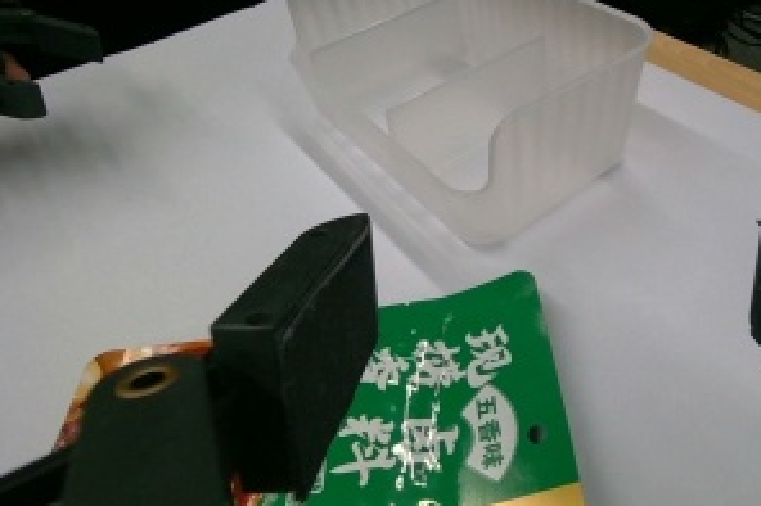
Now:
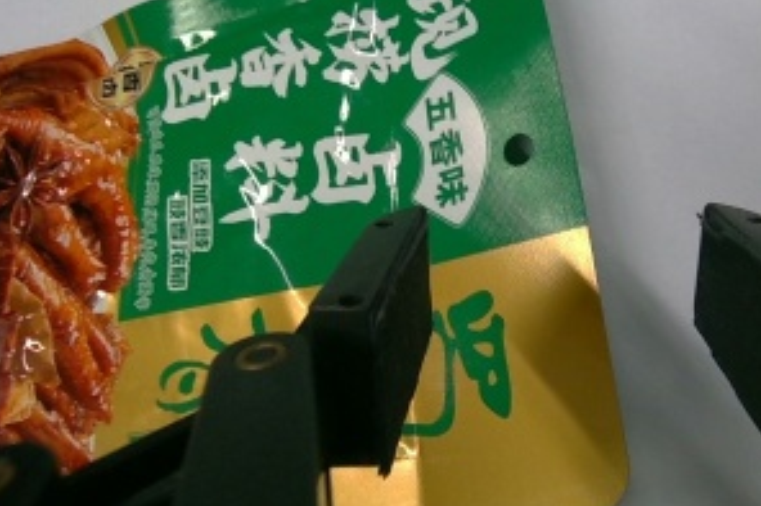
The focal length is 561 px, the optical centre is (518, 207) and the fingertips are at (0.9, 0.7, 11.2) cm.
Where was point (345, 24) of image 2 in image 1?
[425, 348]
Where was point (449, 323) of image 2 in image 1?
out of view
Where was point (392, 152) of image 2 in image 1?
[451, 431]
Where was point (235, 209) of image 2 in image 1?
[344, 463]
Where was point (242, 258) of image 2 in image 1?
[347, 499]
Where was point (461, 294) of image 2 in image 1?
out of view
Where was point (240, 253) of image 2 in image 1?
[345, 495]
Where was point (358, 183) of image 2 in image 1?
[428, 451]
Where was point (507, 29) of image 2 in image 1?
[530, 363]
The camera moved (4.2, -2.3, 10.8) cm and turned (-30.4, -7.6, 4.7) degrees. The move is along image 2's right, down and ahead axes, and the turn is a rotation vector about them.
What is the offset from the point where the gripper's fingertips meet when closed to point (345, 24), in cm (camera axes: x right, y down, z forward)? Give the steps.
In image 1: (425, 348)
Lens distortion: small
Without the rotation = (425, 348) rotated by (30.4, 7.6, -4.7) degrees = (501, 47)
Shift in x = 501 - 345 = 156 px
Pixels from centre = 501 - 518 = -17 px
Depth = (focal length * move right - pixels from centre * move ahead) / shift = (561 * 4.2 - (-17) * 10.8) / 156 = (2356.2 - (-183.6)) / 156 = 2539.8 / 156 = 16.3 cm
Right of the camera = (x - centre x) * depth / focal length = (345 - 518) * 16.3 / 561 = -5.0 cm
Down from the camera = (y - centre y) * depth / focal length = (24 - 207) * 16.3 / 561 = -5.3 cm
From the fingertips = (right, down, depth) - fingertips = (-5.0, -5.3, 16.3) - (0.9, 0.7, 11.2) = (-5.9, -6.0, 5.1) cm
Between the fingers? no
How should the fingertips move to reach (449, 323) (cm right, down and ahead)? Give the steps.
In image 1: out of view, so can't triangulate
Depth: about 13.5 cm
Right of the camera = (x - centre x) * depth / focal length = (449 - 518) * 13.5 / 561 = -1.7 cm
Down from the camera = (y - centre y) * depth / focal length = (323 - 207) * 13.5 / 561 = 2.8 cm
From the fingertips = (right, down, depth) - fingertips = (-1.7, 2.8, 13.5) - (0.9, 0.7, 11.2) = (-2.6, 2.1, 2.3) cm
Between the fingers? no
